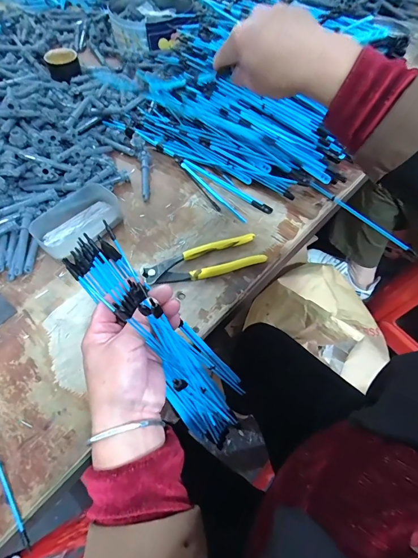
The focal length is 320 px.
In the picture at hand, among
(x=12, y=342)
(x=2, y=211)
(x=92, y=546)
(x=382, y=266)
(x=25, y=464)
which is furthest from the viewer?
(x=382, y=266)

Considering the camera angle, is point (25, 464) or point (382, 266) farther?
point (382, 266)

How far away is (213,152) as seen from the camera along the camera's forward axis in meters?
0.53

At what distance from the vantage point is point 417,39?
77.9 centimetres

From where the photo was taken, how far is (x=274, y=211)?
0.50m

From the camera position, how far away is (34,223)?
44.1cm

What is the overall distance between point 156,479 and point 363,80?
0.34m

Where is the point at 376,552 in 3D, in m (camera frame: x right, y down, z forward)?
(0.088, 0.143, 0.168)

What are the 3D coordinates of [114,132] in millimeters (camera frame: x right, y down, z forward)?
(-168, -260, 573)

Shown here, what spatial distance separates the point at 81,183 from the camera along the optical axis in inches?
18.63

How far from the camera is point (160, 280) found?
1.377 ft

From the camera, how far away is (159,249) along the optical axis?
0.45 m

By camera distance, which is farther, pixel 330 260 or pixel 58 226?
pixel 330 260

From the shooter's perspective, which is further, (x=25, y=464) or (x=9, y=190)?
(x=9, y=190)

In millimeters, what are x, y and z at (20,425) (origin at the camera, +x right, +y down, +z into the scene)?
(-195, 152, 333)

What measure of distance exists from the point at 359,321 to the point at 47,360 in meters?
0.91

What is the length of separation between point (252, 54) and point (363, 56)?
9.2cm

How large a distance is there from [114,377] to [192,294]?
18.8cm

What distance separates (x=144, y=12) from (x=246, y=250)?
0.72 m

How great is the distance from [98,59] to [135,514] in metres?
0.88

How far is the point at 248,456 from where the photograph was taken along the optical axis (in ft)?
3.37

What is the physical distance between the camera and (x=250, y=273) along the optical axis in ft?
1.42

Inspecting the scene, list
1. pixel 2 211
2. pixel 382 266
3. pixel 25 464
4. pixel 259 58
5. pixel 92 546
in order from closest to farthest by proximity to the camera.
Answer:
1. pixel 92 546
2. pixel 259 58
3. pixel 25 464
4. pixel 2 211
5. pixel 382 266
